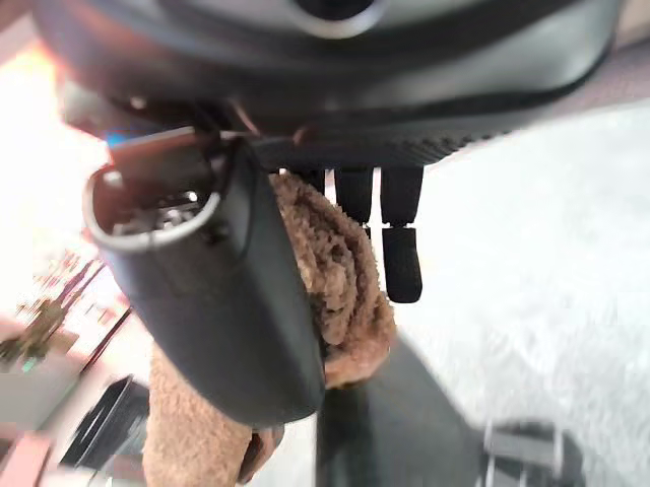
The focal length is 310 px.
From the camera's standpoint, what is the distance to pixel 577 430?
1.082 feet

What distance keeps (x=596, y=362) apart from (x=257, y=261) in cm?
46.3

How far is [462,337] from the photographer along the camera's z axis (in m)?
0.501

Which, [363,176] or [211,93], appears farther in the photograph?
[363,176]

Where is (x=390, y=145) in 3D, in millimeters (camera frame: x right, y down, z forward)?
(15, -24, 69)

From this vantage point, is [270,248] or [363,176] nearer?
[270,248]

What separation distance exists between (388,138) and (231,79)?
0.033 m

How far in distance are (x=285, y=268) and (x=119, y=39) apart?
49 millimetres

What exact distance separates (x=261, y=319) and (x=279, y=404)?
3.7cm

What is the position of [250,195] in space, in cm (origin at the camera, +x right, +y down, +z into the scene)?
(-1.4, -1.1, 6.0)

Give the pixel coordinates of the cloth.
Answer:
(341, 278)

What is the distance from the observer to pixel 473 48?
4.5 cm

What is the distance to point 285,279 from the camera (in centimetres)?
7.3

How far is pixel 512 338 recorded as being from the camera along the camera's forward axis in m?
0.446

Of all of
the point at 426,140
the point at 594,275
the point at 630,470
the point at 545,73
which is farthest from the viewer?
the point at 594,275

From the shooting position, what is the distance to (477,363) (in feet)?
1.488

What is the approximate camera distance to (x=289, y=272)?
0.075 meters

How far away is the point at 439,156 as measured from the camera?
3.13 inches
